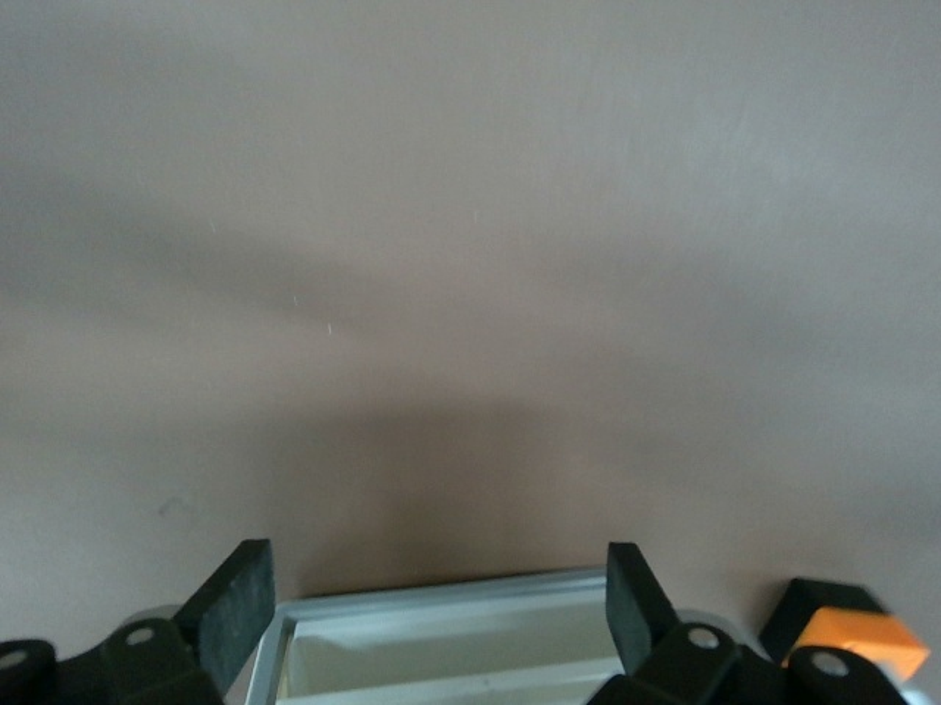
To grasp the orange button, the jaws have to slide right.
To line the gripper up with the orange button in its own frame, it must move 0.166m down.
Depth-wise, along the approach, the orange button lies in front of the fingers by 0.243m.
